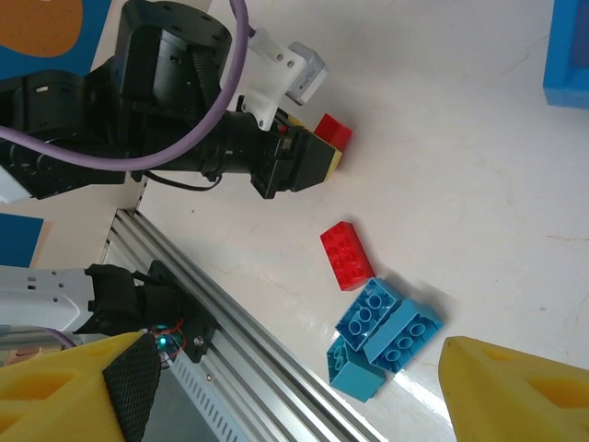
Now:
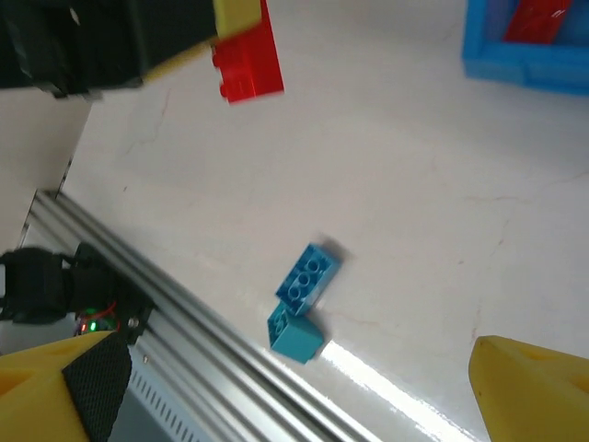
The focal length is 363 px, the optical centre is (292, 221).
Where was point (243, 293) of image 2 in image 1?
[303, 321]
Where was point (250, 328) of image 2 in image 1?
[310, 358]
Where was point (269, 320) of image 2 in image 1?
[328, 353]
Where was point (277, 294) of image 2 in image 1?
[337, 327]
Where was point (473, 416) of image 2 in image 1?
out of view
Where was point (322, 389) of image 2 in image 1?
[383, 429]
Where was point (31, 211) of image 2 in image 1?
[112, 228]
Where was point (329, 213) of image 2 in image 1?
[393, 245]
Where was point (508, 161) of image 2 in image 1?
out of view
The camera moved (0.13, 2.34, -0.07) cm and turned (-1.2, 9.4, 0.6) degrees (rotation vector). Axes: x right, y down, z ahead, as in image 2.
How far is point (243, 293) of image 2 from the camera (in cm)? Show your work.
Same point in image 1: (303, 321)
Lens distortion: small
Without the rotation = (303, 321) rotated by (1.2, -9.4, -0.6) degrees = (244, 314)
Shift in y = 314 - 293 = 21 px
Pixels from centre = 314 - 221 = 93 px
Depth = (focal length * move down - pixels from centre * move ahead) / shift = (363 * 2.34 - 93 * (-0.07)) / 21 = (849.42 - (-6.51)) / 21 = 855.93 / 21 = 40.8 cm
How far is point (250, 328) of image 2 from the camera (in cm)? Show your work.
Same point in image 1: (310, 358)
Lens distortion: small
Without the rotation = (310, 358) rotated by (1.2, -9.4, -0.6) degrees = (252, 350)
Shift in y = 350 - 328 = 22 px
Pixels from centre = 350 - 221 = 129 px
Depth = (focal length * move down - pixels from centre * move ahead) / shift = (363 * 2.34 - 129 * (-0.07)) / 22 = (849.42 - (-9.03)) / 22 = 858.45 / 22 = 39.0 cm
